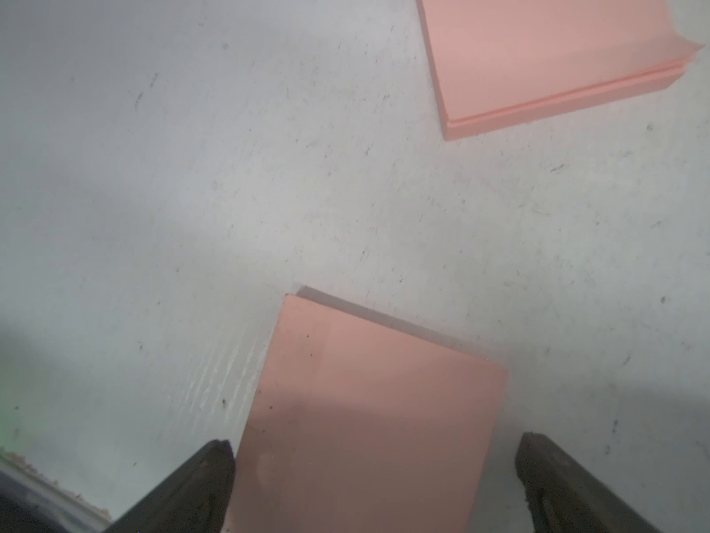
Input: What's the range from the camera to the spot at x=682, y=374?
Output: 3.7 in from the camera.
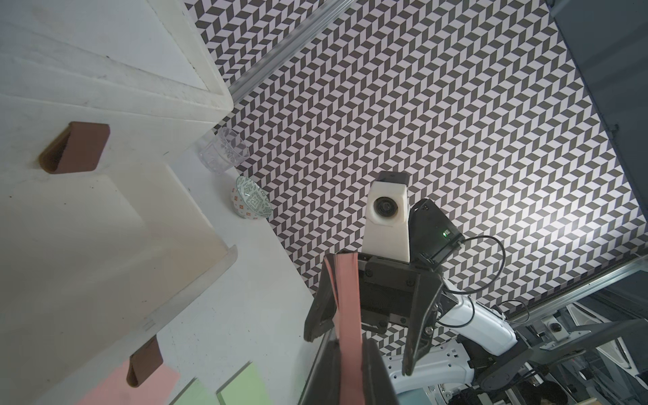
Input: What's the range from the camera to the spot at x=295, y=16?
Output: 24.9 in from the camera.
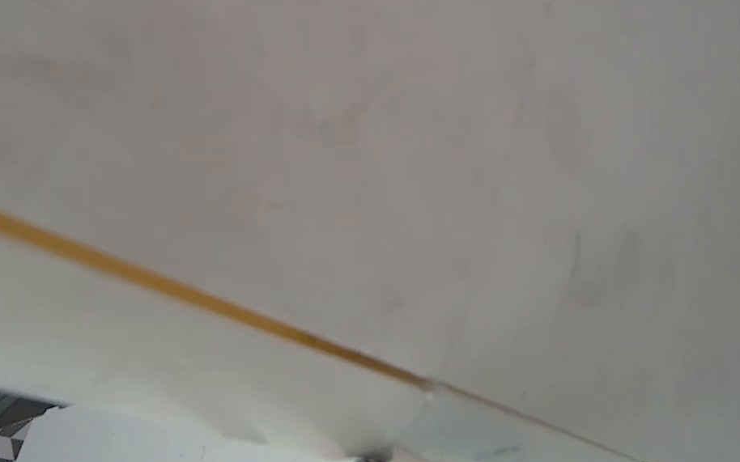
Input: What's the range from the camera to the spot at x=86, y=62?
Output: 1.7 in from the camera.
